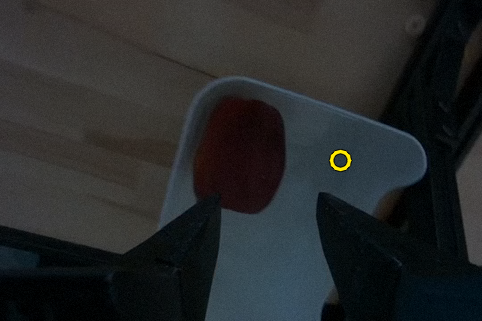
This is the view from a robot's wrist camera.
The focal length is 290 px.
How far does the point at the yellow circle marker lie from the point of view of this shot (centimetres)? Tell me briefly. The depth is 24.6 cm.
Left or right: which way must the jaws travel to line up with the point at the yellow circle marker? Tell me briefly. Right for the point at the yellow circle marker.
